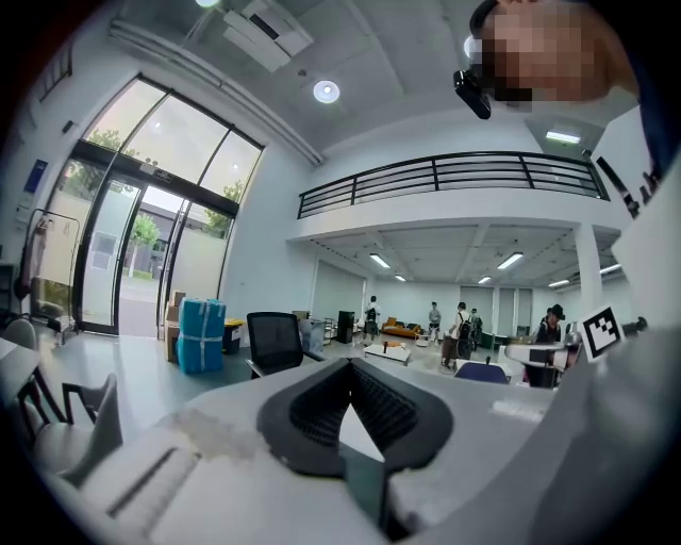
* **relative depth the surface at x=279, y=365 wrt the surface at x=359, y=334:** -4.9 meters
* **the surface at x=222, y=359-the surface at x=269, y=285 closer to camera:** the surface at x=222, y=359
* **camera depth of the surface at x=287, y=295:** 3.6 meters
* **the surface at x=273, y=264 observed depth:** 3.3 meters
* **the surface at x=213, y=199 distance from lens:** 2.3 meters
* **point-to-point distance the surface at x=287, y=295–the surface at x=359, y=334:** 3.5 meters
